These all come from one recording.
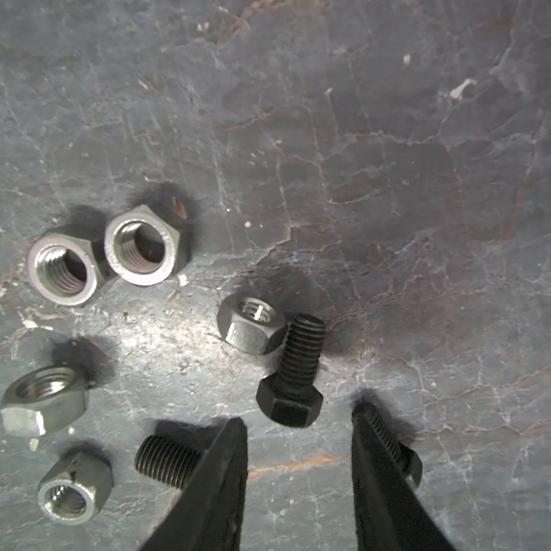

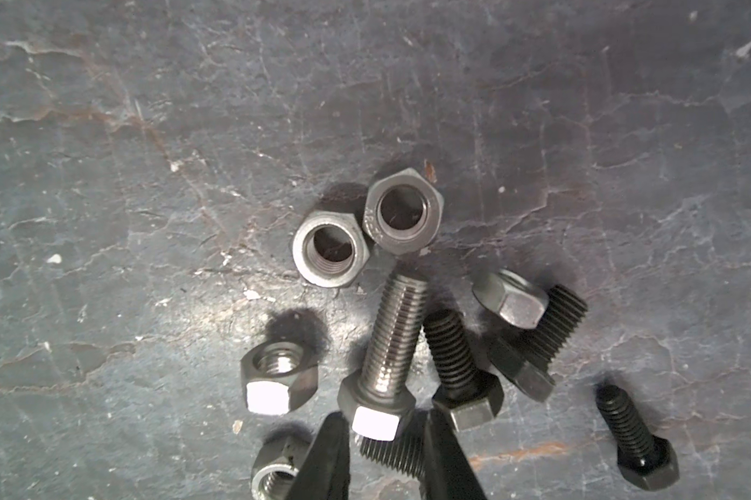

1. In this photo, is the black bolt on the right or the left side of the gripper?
right
